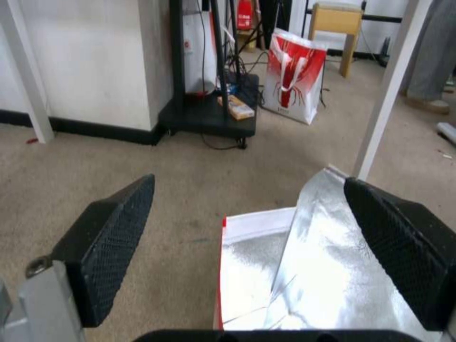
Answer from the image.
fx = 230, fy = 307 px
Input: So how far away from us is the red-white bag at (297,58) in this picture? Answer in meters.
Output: It's roughly 1.133 m from the lens.
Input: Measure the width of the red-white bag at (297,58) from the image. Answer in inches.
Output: The red-white bag at (297,58): about 10.9 in.
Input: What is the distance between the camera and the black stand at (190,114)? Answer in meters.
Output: The black stand at (190,114) sits about 1.009 m away.
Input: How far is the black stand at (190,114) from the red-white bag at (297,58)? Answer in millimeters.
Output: The distance is about 568 mm.
